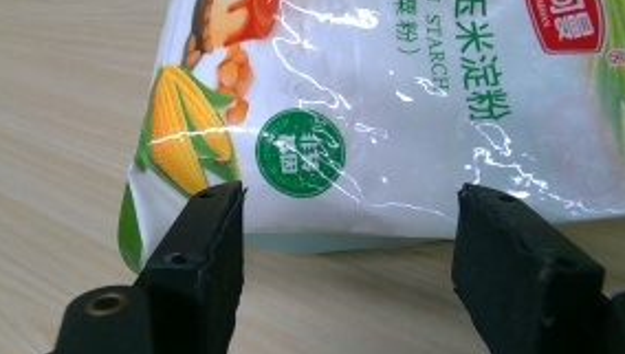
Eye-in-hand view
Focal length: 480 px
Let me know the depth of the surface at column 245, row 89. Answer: approx. 14.3 cm
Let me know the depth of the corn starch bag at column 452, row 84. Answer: approx. 14.1 cm
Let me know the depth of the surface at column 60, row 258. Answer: approx. 19.8 cm
